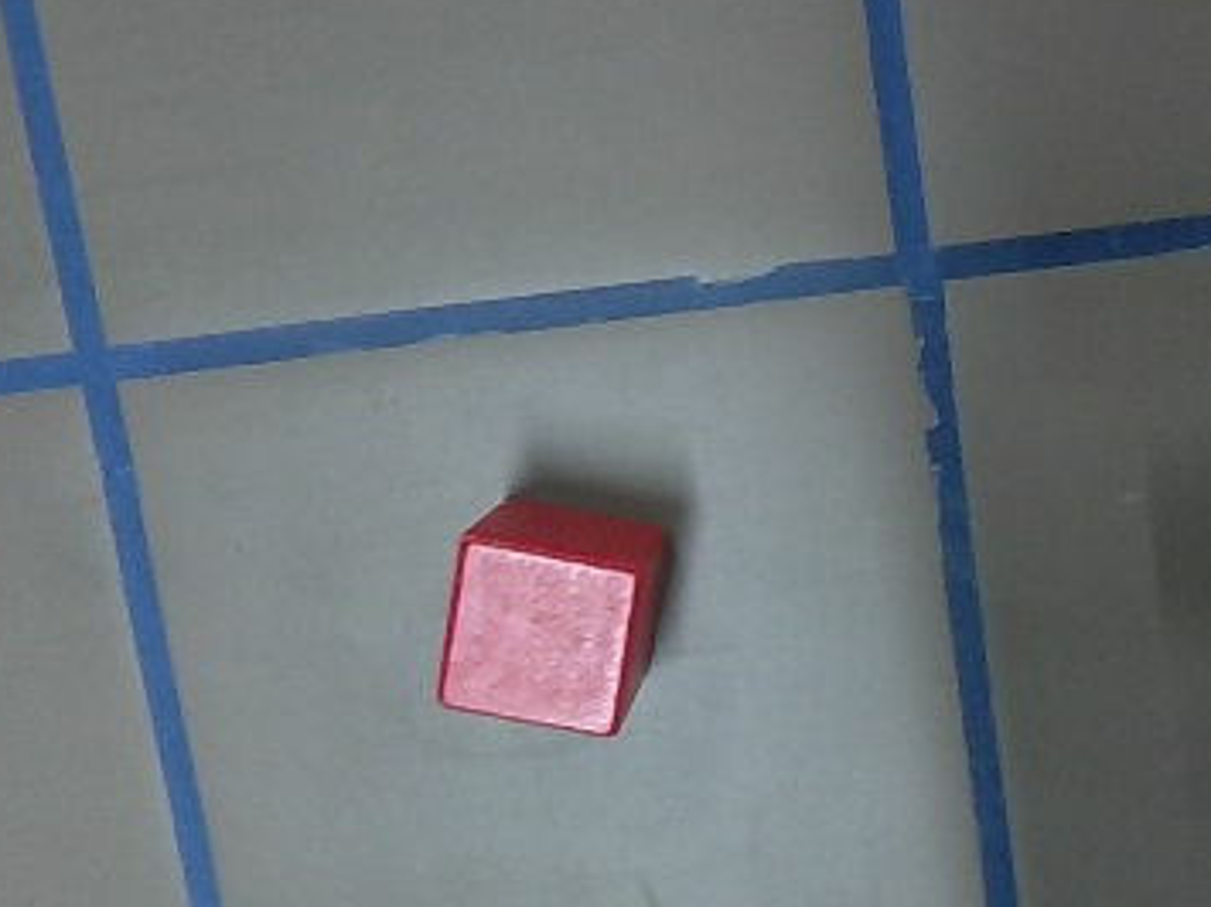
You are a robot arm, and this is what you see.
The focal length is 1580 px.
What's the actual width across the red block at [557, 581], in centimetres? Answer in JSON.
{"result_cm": 5.2}

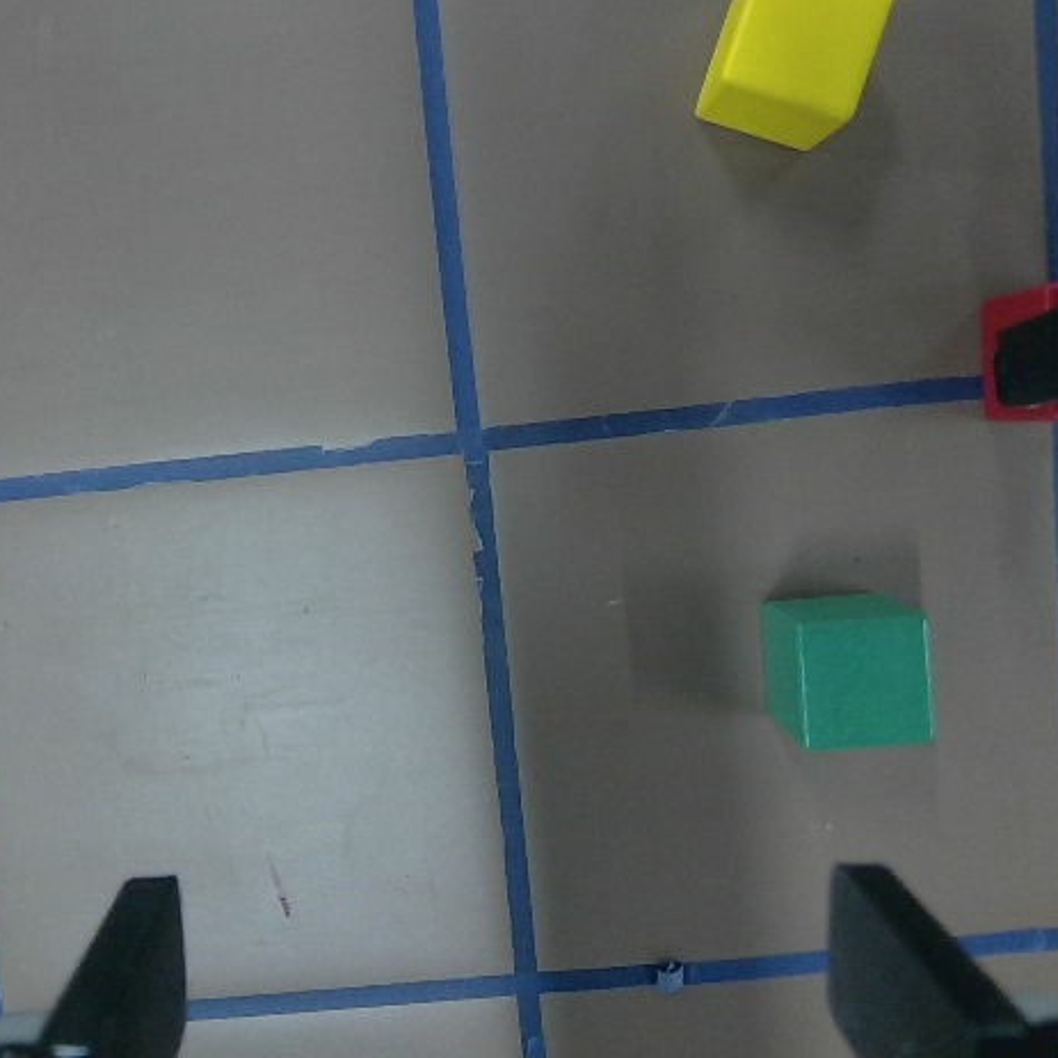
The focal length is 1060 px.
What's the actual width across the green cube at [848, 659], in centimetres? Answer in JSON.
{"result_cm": 6.3}

